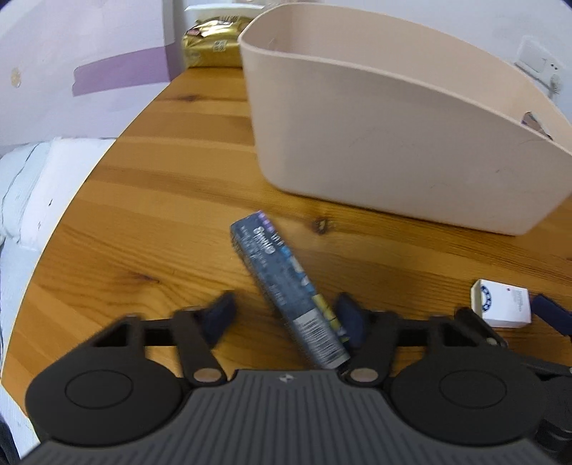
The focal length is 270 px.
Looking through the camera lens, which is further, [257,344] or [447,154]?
[257,344]

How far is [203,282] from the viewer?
6.81 inches

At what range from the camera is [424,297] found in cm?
16.9

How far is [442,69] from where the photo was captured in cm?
23.1

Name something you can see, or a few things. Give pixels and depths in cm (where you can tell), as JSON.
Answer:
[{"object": "wooden table", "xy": [161, 214], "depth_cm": 20.2}, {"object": "bed", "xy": [39, 186]}, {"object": "long dark blue box", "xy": [286, 286], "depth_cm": 14.7}, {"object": "gold packet", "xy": [211, 44], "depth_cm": 31.6}]

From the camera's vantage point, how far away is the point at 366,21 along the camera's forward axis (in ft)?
0.69

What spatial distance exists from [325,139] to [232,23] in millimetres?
332

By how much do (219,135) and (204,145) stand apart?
2.0 cm

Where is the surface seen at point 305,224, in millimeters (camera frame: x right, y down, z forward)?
(14, -7, 199)

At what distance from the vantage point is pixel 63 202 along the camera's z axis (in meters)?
0.54

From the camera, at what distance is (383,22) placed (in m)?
0.21

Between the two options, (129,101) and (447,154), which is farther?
(129,101)

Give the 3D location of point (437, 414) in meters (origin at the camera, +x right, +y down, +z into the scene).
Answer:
(0.032, 0.039, 0.041)

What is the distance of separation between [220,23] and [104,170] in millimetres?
284

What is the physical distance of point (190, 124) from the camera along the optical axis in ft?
0.88

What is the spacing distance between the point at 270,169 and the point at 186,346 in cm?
13.6

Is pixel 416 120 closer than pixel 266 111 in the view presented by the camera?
Yes

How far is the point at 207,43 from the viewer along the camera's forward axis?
315 millimetres
